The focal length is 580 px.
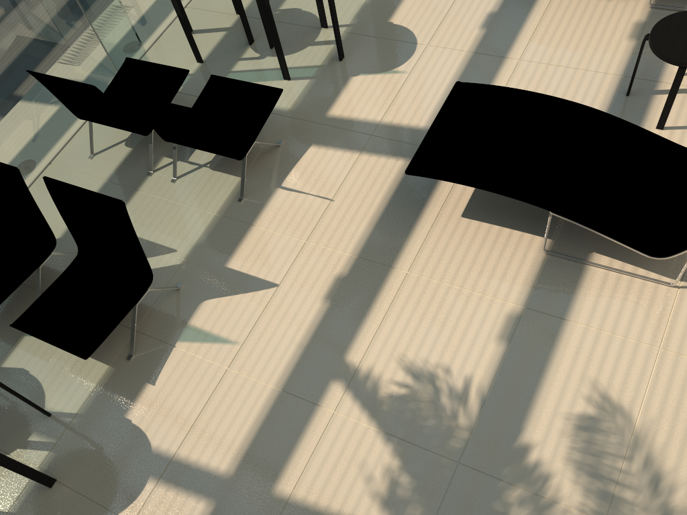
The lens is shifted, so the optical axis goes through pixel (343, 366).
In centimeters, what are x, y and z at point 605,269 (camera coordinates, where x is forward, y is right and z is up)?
(380, 170, 63)

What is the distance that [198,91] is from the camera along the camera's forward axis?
5.34 metres

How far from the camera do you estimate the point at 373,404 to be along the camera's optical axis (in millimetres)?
3644

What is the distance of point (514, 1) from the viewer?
204 inches

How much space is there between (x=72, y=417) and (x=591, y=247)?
3.68 metres

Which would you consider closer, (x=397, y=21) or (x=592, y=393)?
(x=592, y=393)

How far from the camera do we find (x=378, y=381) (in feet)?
12.2

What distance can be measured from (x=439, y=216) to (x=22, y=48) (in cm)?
360

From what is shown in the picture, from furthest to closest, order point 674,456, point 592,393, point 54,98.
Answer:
point 54,98, point 592,393, point 674,456

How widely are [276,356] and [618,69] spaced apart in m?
3.52

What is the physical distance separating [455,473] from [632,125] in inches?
102

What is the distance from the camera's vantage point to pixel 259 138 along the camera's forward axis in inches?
194

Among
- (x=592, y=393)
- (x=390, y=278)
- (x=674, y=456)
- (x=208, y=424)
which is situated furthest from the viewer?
(x=390, y=278)

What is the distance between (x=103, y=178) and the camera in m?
5.02

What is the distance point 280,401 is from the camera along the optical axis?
376 cm

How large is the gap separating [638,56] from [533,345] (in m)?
2.33

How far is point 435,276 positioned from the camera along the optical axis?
400 centimetres

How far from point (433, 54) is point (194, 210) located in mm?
2464

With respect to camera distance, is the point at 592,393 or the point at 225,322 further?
the point at 225,322

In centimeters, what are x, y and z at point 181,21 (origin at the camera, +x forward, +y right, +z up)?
(518, -143, 306)

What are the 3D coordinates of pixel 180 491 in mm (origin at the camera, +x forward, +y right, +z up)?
(3595, -1004, -768)

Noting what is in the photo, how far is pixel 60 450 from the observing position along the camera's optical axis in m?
3.87

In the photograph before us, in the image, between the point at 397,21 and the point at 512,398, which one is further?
the point at 397,21
